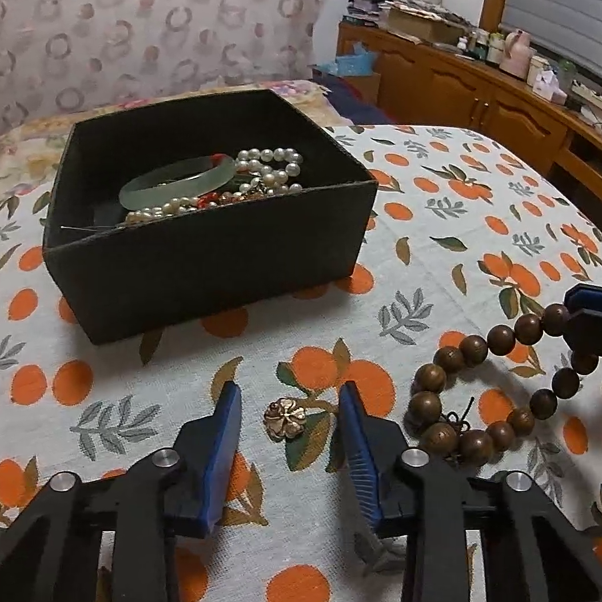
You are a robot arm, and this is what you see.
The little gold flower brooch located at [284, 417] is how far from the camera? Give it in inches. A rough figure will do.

5 in

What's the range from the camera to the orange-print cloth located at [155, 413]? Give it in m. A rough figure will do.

0.12 m

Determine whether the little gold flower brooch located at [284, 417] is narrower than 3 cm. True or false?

true

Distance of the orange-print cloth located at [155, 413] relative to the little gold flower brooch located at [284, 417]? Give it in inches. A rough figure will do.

2 in

